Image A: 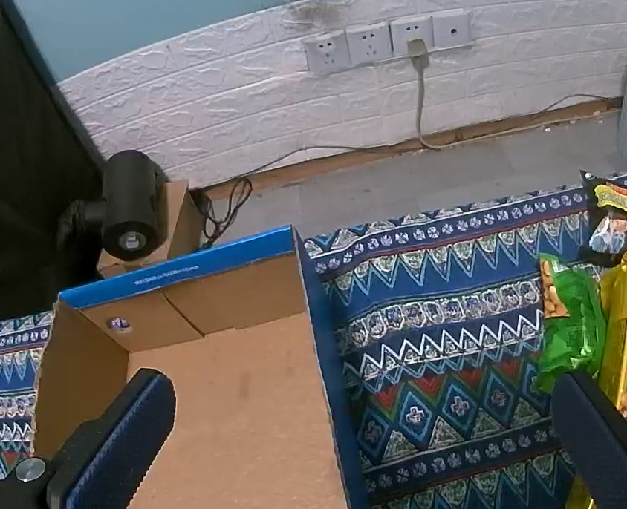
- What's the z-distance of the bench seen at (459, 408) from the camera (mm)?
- 322 mm
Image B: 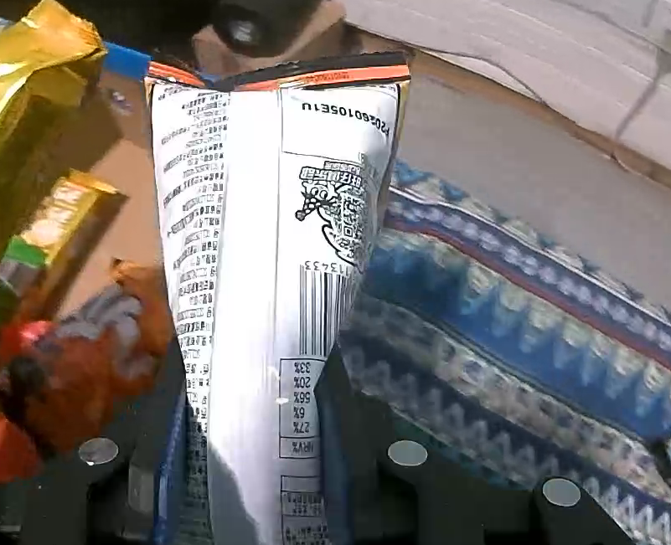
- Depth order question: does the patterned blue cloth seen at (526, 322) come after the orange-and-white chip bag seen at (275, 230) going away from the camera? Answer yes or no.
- yes
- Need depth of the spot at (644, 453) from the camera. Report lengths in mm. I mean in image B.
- 283 mm
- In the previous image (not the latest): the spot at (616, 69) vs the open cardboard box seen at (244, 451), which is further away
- the spot at (616, 69)
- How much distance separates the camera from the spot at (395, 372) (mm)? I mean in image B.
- 288 mm
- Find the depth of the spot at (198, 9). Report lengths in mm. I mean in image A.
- 726 mm
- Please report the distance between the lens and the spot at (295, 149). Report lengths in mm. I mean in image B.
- 119 mm
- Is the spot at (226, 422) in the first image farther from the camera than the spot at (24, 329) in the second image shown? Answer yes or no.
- yes
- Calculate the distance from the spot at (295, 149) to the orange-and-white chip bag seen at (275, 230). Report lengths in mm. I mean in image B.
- 22 mm
